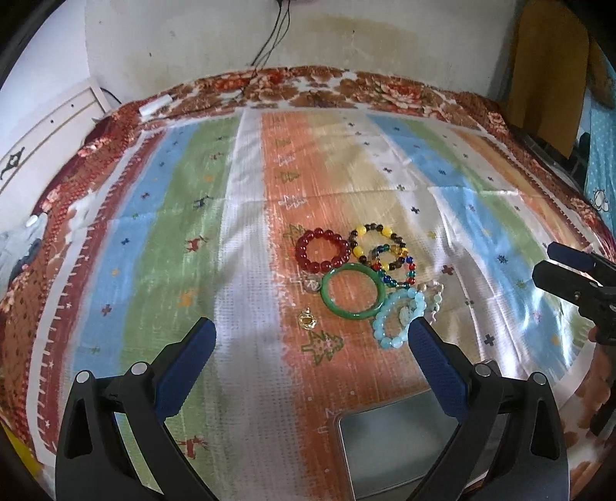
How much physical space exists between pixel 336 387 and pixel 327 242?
0.584ft

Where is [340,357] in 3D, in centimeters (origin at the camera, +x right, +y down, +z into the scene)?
(2.8, 9.9, 21.4)

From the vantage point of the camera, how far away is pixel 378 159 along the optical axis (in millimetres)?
446

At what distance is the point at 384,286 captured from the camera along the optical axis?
265mm

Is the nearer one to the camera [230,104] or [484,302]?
[484,302]

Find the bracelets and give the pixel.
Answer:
(362, 283)

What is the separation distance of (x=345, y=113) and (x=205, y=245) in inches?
22.91

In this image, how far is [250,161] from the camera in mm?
421

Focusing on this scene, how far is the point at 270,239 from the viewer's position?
30.0 centimetres

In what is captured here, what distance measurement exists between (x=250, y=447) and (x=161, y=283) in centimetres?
20.9

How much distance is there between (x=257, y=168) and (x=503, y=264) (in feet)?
1.52

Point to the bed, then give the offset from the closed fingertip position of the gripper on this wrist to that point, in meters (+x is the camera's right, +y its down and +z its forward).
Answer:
(173, 216), offset (-0.214, -0.094, 0.188)

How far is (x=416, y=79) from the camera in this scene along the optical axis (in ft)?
2.68

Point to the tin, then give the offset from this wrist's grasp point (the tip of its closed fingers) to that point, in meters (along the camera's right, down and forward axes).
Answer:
(400, 447), offset (0.081, 0.142, 0.020)

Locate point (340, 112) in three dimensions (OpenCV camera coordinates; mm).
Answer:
(85, -430, 622)

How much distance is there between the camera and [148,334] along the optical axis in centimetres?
20.4

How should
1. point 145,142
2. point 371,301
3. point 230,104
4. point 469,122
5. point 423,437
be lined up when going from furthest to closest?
point 469,122 > point 230,104 > point 145,142 > point 371,301 > point 423,437

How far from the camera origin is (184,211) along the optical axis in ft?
1.07

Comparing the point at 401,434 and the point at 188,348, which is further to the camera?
the point at 401,434

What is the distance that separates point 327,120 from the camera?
1.858ft
